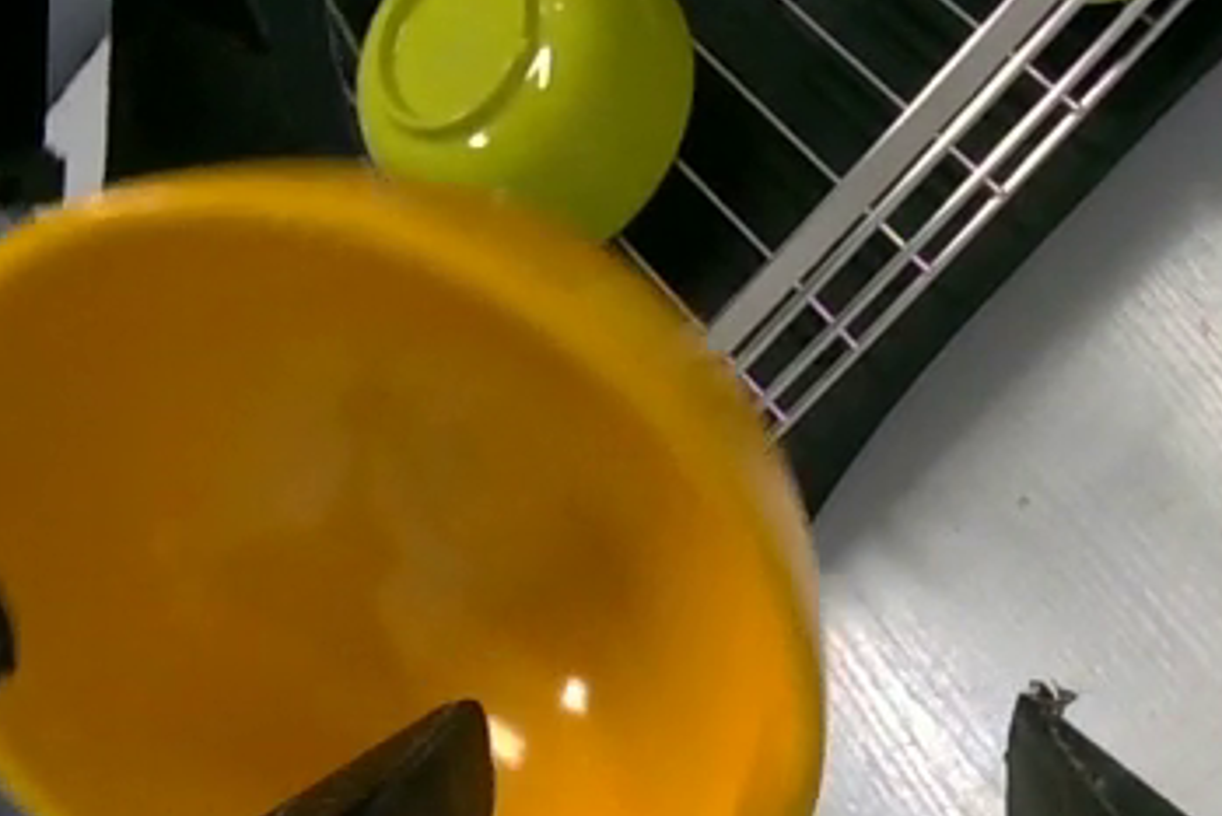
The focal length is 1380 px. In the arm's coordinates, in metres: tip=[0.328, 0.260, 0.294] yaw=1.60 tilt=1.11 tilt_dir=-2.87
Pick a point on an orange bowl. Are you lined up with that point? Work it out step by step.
Orange bowl: pixel (316, 453)
Where the gripper would land, going straight down: (760, 738)
Offset right in the image ≈ -0.053 m
Offset up in the image ≈ 0.036 m
Image right, in the arm's axes = (cos(yaw), sin(yaw)) = (cos(1.60), sin(1.60)) = (-0.029, 1.000)
Image up, in the arm's axes = (-sin(yaw), cos(yaw)) = (-1.000, -0.029)
Move = offset right * image right + offset up * image up = -0.053 * (-0.029, 1.000) + 0.036 * (-1.000, -0.029) = (-0.034, -0.054) m
Target = tip + move = (0.328, 0.260) + (-0.034, -0.054) = (0.294, 0.206) m
Distance to move = sqrt((-0.034)^2 + (-0.054)^2) = 0.064 m
Lined up (within 0.02 m)? 0.064 >= 0.02, so no
